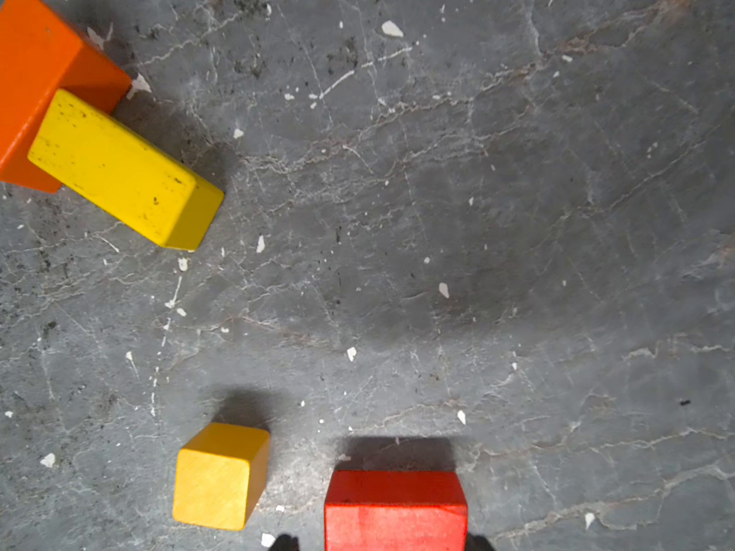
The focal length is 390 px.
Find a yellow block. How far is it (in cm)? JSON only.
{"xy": [88, 151], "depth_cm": 14.5}
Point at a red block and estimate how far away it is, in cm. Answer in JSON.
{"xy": [396, 516], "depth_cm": 16.2}
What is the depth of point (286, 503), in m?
0.193
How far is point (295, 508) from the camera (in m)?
0.193
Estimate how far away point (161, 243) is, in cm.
15.0
